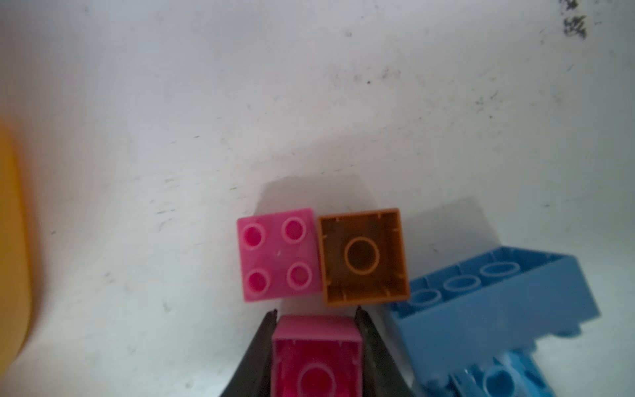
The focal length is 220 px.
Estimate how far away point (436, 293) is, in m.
0.09
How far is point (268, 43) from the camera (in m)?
0.12
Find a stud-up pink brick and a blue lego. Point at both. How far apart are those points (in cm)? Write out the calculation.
Stud-up pink brick: at (276, 237), depth ≈ 9.1 cm
Blue lego: at (479, 309), depth ≈ 7.5 cm
Gap in the image plane ≈ 7.4 cm
Depth gap = 9.1 - 7.5 = 1.6 cm
Straight-line distance = √(gap in the image plane² + depth gap²) = √(7.4² + 1.6²) = 7.6 cm
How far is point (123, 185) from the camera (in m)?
0.11
